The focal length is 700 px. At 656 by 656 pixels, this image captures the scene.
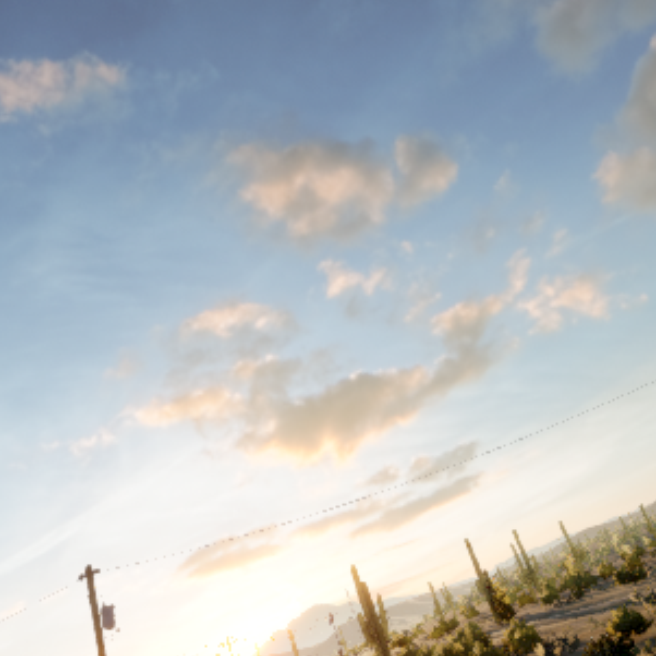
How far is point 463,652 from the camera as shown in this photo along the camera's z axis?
42.8 m

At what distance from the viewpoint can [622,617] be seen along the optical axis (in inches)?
1173

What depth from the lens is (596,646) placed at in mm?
26267

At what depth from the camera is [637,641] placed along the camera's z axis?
95.8 ft

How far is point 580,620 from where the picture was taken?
156 ft
